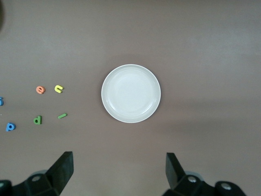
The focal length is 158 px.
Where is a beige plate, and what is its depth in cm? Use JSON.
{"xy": [130, 93], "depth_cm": 54.7}
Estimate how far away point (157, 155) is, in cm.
59.1
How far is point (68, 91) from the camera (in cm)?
55.1
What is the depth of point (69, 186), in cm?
61.9
